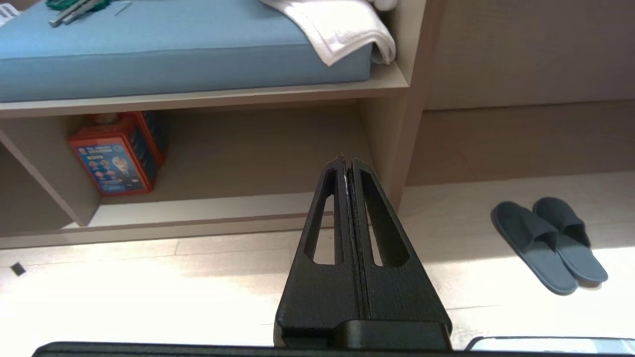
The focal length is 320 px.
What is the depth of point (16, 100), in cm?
58.9
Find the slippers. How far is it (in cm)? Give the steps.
Position in the image: (548, 243)
Edge pixels: (526, 264), (579, 218)
Size in the image = √((579 - 526)² + (264 - 218)²) = 70 px
Physical size ≈ 18.5 cm
Depth = focal length × physical size / size in the image = 320 × 18.5 / 70 = 84.6 cm
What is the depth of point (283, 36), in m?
0.571
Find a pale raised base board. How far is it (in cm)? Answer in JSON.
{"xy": [198, 205], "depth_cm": 87.3}
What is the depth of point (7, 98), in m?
0.584
